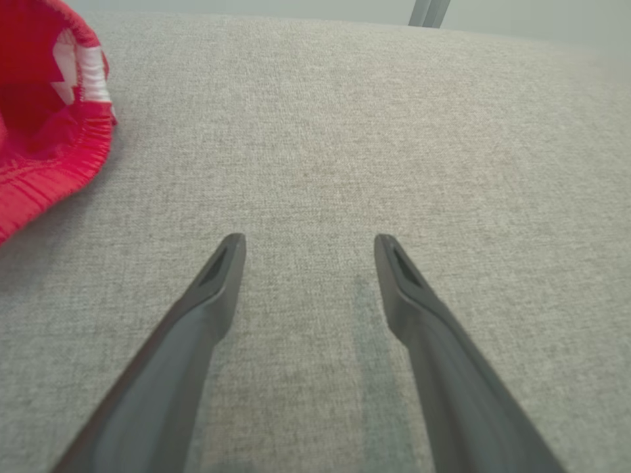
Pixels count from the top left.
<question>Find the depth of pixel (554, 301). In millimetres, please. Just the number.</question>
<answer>129</answer>
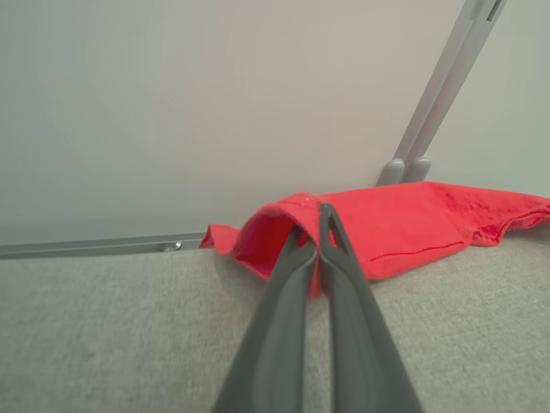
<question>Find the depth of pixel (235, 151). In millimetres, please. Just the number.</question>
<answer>410</answer>
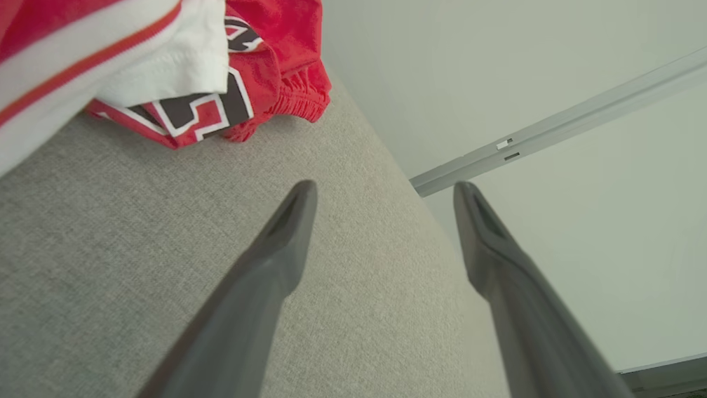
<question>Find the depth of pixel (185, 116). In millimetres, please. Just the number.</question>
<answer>159</answer>
